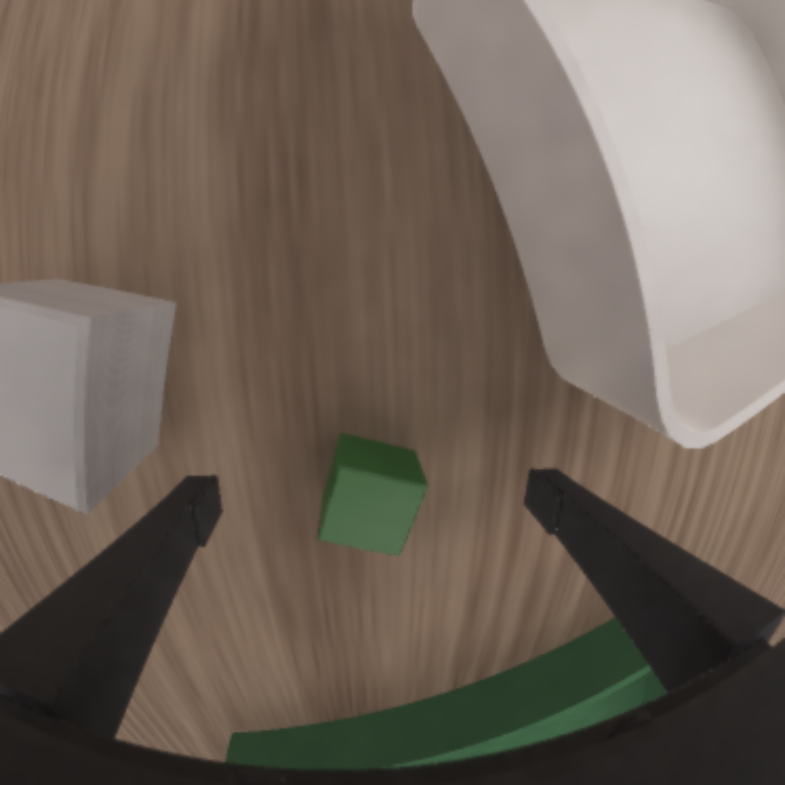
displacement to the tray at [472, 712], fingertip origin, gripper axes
4.5 cm right; 11.2 cm down; 0.1 cm back.
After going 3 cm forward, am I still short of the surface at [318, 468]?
No.
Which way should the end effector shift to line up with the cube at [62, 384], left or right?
Left.
